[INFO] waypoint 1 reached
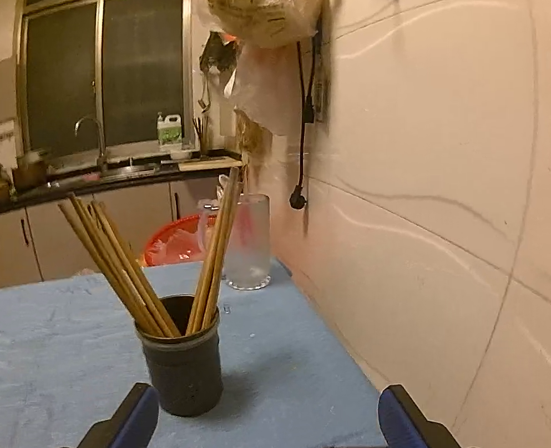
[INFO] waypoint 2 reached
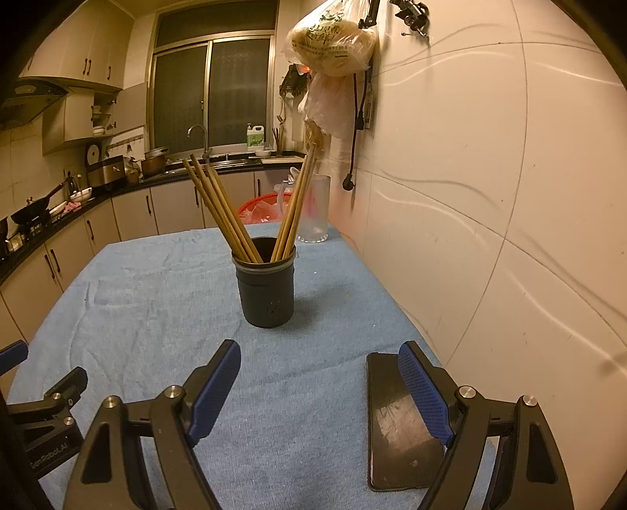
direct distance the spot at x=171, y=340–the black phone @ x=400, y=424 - 29.9 centimeters
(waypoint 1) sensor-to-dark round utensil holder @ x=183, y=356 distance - 27.3 centimeters
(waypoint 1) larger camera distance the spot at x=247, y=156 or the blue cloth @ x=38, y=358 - the spot at x=247, y=156
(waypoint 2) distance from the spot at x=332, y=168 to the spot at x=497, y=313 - 86.3 centimeters
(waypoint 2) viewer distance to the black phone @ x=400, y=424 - 19.4 centimeters
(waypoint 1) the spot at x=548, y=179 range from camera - 22.8 centimeters
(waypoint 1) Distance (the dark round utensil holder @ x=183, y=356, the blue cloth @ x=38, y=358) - 26.6 centimeters
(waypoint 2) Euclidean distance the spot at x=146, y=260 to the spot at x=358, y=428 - 53.8 centimeters
